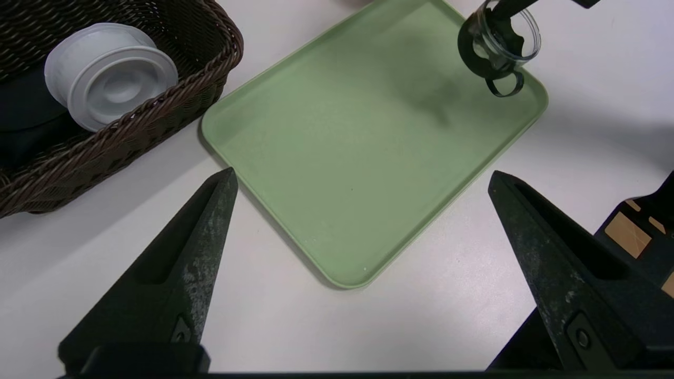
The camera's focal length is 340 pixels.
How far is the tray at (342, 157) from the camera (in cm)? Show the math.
Physical size ≈ 27.3 cm
Edge pixels: (312, 41), (451, 203)
Size in the image = √((451 − 312)² + (203 − 41)²) = 213 px
Depth = focal length × physical size ÷ size in the image = 340 × 27.3 ÷ 213 = 43.6 cm
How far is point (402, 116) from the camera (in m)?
0.42
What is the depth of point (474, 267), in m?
0.37
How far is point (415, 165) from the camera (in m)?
0.40
